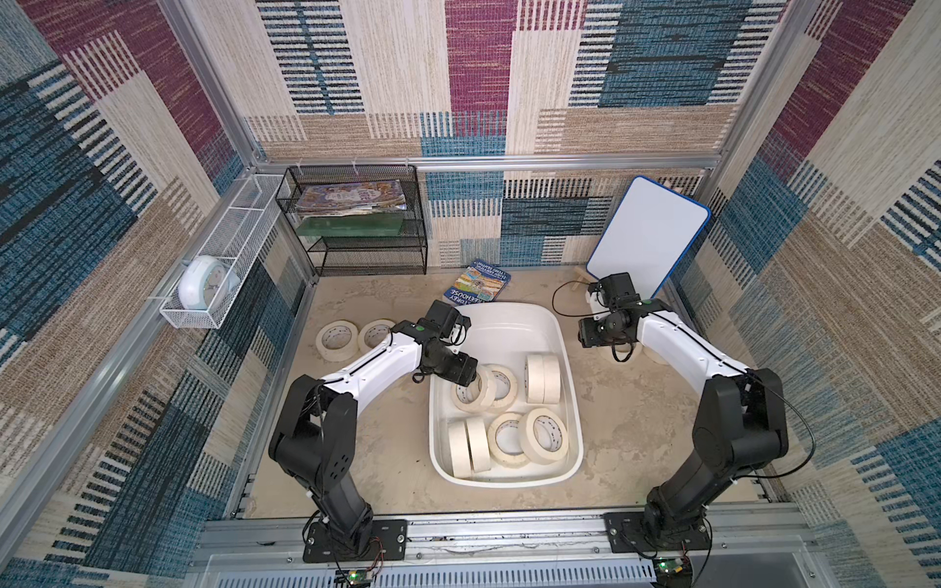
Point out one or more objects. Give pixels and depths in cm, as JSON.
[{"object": "black wire shelf rack", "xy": [384, 234], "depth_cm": 95.5}]
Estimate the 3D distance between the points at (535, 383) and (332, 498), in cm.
48.2
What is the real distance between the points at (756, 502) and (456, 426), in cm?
67.1
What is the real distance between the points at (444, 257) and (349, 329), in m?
0.39
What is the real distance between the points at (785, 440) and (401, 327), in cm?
58.0
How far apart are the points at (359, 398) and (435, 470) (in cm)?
34.1
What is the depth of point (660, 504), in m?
0.66
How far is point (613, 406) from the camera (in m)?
0.93
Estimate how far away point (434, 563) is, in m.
0.72
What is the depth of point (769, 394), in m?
0.47
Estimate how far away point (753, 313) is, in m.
0.90
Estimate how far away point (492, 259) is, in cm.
125.8
